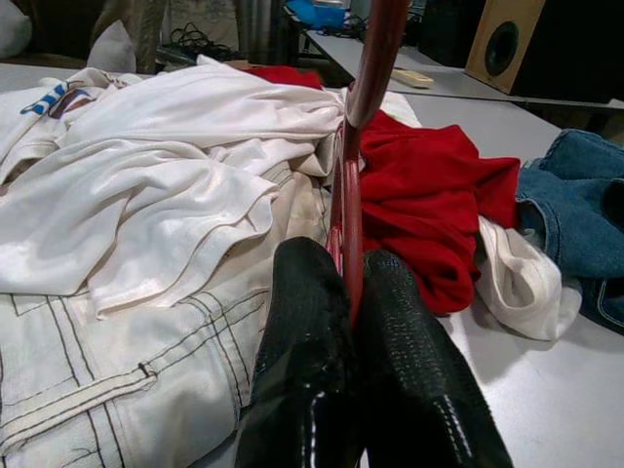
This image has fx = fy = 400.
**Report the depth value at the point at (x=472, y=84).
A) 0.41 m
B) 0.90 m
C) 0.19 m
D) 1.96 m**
B

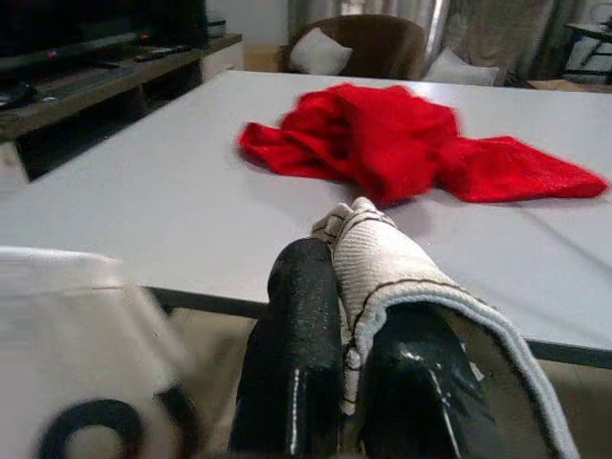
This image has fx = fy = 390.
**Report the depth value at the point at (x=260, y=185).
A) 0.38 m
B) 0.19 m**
A

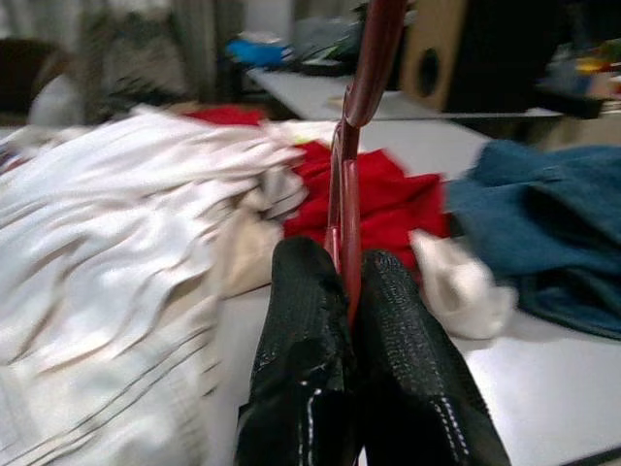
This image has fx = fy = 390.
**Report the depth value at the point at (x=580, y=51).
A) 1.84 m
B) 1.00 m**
B

